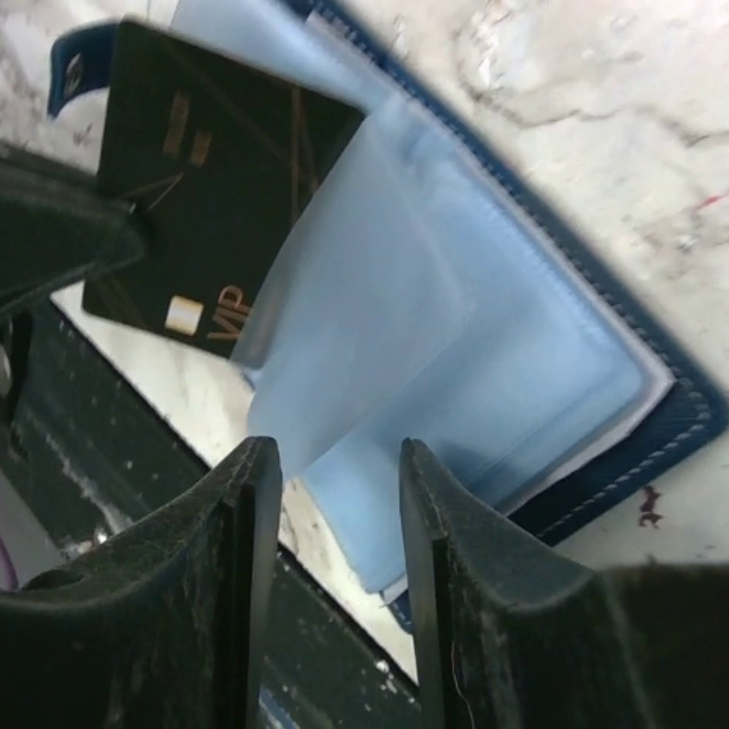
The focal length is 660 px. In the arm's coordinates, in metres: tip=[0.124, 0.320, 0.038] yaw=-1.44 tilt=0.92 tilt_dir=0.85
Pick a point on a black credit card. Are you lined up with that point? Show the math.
Black credit card: at (225, 140)
Where the gripper would land if lowered straight down: (382, 433)
Error right in the picture: about -0.029 m
Error up in the picture: about 0.069 m
Picture right, in the arm's axes = (cos(yaw), sin(yaw)) = (cos(-1.44), sin(-1.44)) = (0.130, -0.991)
Picture up, in the arm's axes = (-sin(yaw), cos(yaw)) = (0.991, 0.130)
Move = error right * picture right + error up * picture up = -0.029 * (0.130, -0.991) + 0.069 * (0.991, 0.130) = (0.065, 0.038) m
Goal = tip + move = (0.124, 0.320) + (0.065, 0.038) = (0.189, 0.358) m
Distance to move = sqrt(0.065^2 + 0.038^2) = 0.075 m
Lined up (within 0.02 m)? 0.075 >= 0.02, so no
